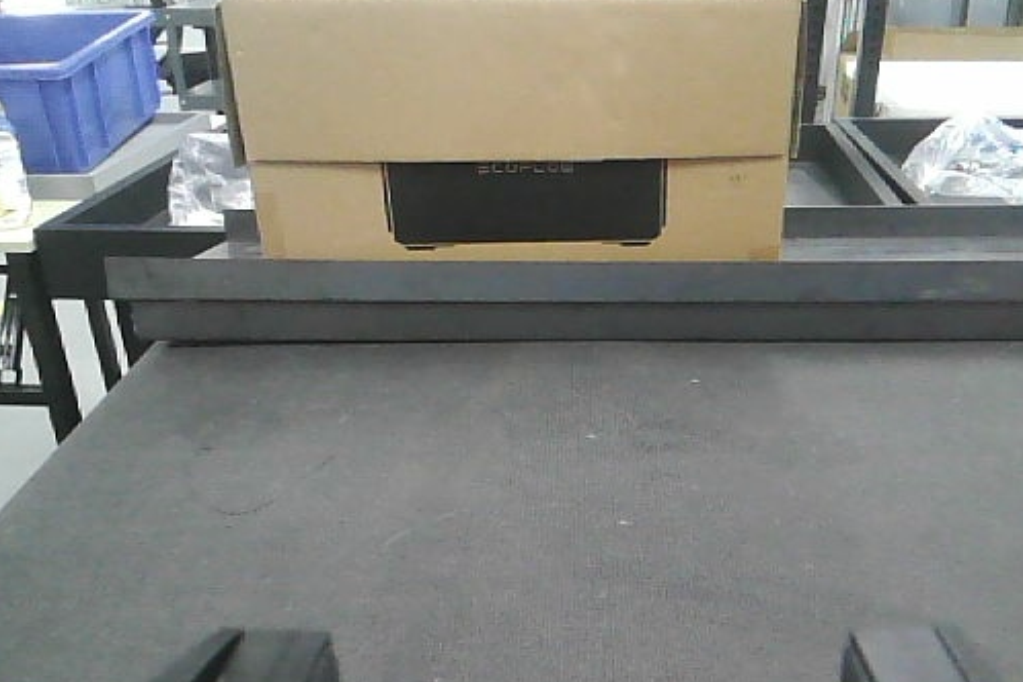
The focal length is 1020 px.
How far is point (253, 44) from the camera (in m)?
0.82
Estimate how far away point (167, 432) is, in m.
0.80
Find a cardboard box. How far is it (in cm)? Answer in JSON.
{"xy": [510, 97], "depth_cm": 84.6}
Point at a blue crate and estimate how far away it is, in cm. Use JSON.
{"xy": [58, 77], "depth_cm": 143.4}
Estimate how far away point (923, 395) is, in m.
0.84
